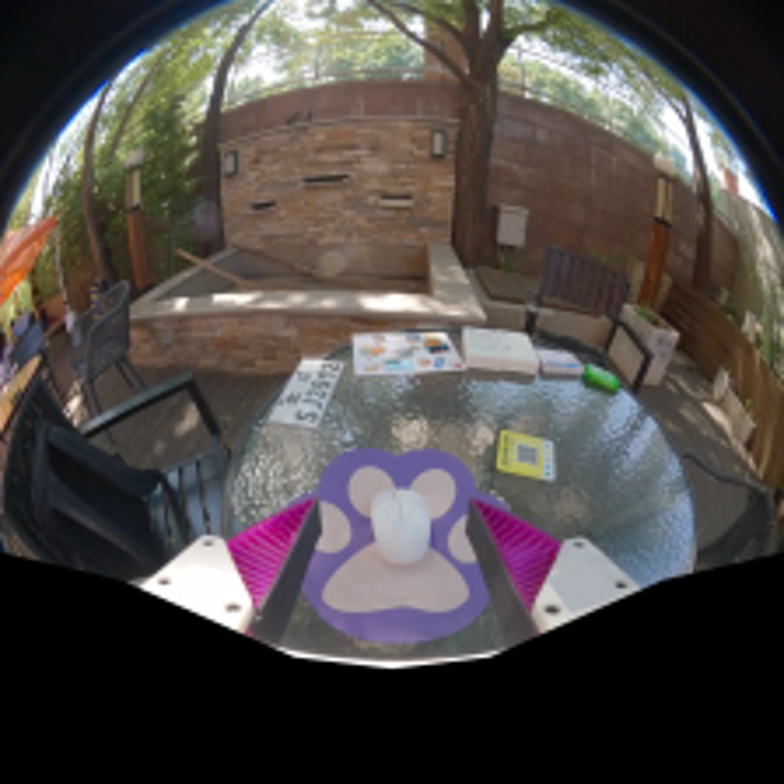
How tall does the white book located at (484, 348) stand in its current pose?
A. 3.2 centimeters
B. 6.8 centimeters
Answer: A.
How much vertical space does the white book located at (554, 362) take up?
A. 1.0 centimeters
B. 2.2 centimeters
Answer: B.
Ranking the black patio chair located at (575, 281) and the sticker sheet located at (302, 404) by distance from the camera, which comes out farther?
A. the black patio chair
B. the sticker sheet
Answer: A.
